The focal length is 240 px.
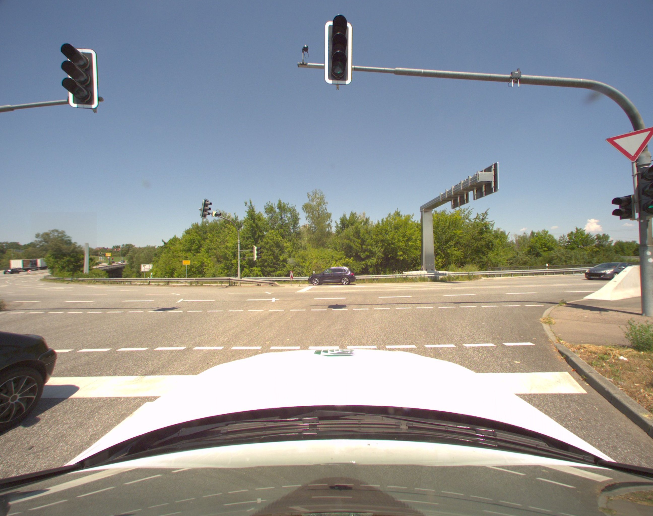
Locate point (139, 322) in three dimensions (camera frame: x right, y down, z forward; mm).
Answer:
(-5240, 1773, 6681)

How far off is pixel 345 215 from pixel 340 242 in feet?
12.6

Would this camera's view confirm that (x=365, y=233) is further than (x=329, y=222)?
No

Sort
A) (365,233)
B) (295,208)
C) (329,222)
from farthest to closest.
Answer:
(329,222)
(295,208)
(365,233)

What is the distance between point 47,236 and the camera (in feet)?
108

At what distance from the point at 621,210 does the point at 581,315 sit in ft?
9.04

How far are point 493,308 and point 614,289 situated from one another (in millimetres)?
5264

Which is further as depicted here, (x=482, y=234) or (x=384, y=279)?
(x=482, y=234)

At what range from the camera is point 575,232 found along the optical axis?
258 ft

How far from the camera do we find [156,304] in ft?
33.6

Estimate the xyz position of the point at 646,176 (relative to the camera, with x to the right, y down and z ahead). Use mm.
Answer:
(7256, -1821, 5617)

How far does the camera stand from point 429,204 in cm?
2510

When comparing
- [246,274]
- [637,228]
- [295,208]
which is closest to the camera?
[637,228]

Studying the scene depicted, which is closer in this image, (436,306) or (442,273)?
(436,306)

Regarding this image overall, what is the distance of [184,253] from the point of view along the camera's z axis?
3950cm

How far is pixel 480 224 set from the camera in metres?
31.2

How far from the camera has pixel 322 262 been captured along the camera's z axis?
27753 mm

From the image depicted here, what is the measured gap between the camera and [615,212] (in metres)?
6.05

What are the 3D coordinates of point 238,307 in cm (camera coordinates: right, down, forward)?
(-340, 184, 899)

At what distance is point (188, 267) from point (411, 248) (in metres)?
33.2

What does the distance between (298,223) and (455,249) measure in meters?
20.7

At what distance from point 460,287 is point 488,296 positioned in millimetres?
5038

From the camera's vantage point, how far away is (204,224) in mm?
42513
